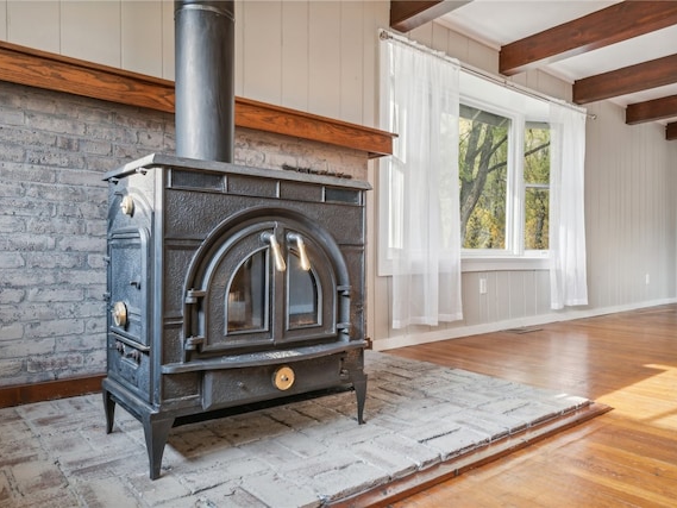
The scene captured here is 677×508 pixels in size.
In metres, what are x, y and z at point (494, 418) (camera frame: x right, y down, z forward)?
(0.56, 0.59, 1.76)

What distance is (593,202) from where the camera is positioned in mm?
5133

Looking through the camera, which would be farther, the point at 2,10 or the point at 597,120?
the point at 597,120

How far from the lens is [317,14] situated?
9.43ft

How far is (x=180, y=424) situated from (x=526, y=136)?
410 centimetres

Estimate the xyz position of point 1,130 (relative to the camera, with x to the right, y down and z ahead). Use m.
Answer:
(-1.22, -0.45, 1.84)

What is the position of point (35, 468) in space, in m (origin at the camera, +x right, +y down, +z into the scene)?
(-0.80, 0.56, 1.33)

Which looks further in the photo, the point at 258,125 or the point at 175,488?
the point at 258,125

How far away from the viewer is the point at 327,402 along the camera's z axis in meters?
1.93

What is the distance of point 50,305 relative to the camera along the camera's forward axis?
193cm

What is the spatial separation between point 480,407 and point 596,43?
2.94m

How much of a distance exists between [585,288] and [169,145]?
13.5 ft

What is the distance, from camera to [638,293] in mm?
5857

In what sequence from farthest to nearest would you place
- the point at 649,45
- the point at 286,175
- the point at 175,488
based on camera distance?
the point at 649,45
the point at 286,175
the point at 175,488

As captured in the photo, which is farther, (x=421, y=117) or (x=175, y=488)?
(x=421, y=117)

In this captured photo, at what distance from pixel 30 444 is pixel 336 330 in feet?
3.16

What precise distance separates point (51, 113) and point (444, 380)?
1.99 meters

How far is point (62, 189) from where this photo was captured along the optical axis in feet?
6.41

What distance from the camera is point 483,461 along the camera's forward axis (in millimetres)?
1452

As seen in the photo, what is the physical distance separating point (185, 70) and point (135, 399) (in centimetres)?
103

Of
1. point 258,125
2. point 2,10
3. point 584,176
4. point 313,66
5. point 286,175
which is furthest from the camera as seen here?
point 584,176

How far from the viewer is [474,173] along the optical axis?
4105 millimetres

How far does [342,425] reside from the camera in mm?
1686
